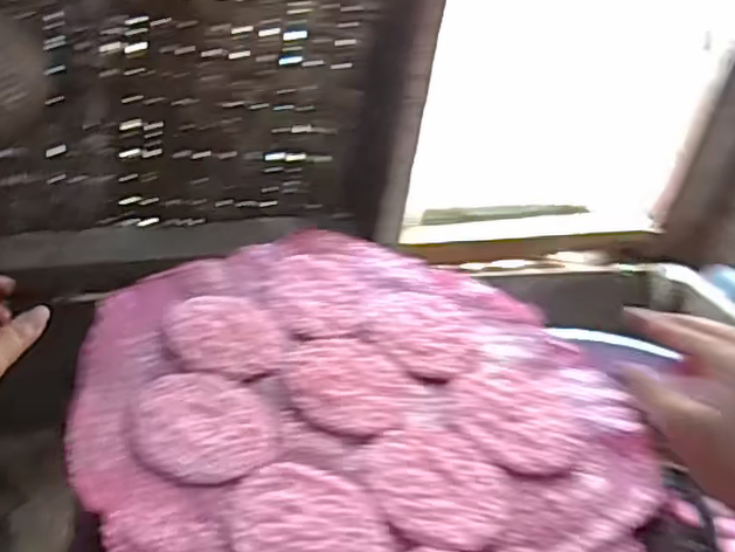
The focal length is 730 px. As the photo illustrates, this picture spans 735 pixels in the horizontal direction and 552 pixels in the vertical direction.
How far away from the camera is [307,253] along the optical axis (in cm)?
60.5

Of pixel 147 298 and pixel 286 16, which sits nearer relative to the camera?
pixel 147 298

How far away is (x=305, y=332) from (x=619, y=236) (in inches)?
30.84

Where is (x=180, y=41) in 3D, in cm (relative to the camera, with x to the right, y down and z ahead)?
(-22.1, -27.6, 80.9)

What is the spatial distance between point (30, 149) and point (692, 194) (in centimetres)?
94.7

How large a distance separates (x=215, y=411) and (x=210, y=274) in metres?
0.131

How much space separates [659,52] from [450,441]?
2.878 feet

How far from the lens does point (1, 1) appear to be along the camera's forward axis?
2.158 feet

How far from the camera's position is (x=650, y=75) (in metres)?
1.171

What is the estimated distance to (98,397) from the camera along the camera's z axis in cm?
42.2

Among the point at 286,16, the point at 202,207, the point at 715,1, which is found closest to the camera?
the point at 286,16

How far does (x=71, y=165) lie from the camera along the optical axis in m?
0.847

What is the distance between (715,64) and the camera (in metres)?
1.107

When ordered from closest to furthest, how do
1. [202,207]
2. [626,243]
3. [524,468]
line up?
[524,468] → [202,207] → [626,243]

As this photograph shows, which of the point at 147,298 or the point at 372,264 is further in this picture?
the point at 372,264

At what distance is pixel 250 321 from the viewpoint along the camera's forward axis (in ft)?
1.714

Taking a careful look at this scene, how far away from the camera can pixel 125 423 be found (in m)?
0.418

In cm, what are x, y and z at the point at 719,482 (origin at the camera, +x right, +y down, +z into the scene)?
(15.8, 9.2, 40.5)

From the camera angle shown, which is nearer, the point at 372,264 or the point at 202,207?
the point at 372,264

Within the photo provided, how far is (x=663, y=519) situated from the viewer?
476 mm

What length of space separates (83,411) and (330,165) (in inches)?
24.21

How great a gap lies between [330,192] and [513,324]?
45.6 cm

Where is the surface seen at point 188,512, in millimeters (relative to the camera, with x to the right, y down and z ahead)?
(-96, 121, 392)
